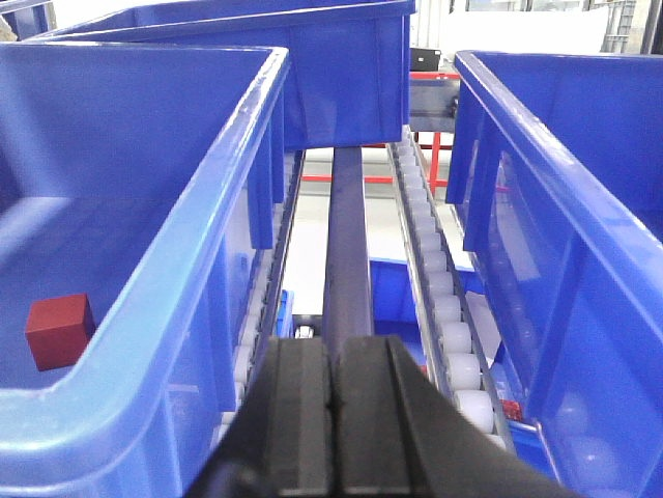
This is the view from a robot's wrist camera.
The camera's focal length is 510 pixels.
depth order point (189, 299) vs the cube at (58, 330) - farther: the cube at (58, 330)
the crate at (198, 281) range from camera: 183 mm
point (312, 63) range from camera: 606 mm
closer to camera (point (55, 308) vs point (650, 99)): point (55, 308)
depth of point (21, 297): 429 mm
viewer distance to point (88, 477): 118 mm
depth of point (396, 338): 107 mm
